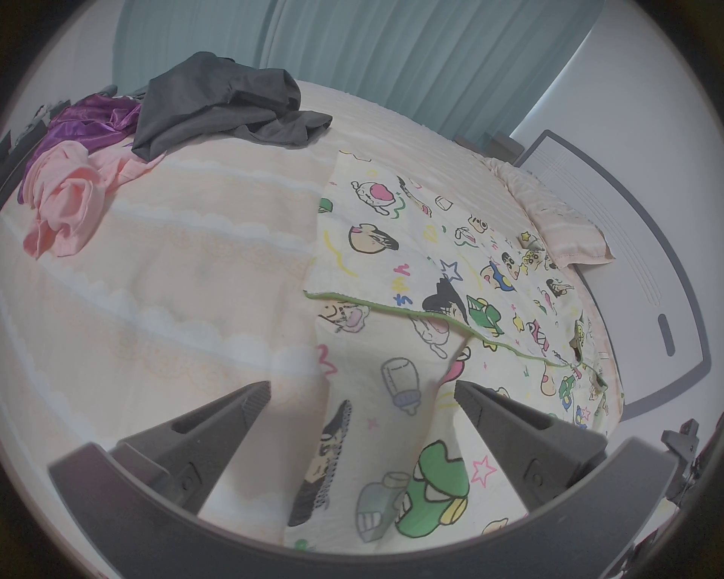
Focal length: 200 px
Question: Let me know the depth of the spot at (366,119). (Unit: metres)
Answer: 0.428 metres.

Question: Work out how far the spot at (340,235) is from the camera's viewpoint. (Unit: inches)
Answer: 5.4 inches.

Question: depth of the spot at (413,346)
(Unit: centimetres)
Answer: 12.2 centimetres.

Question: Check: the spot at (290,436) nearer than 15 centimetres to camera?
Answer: Yes.

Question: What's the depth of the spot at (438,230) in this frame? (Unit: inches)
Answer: 8.0 inches.

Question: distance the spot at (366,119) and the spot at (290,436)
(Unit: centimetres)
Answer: 64.1 centimetres.

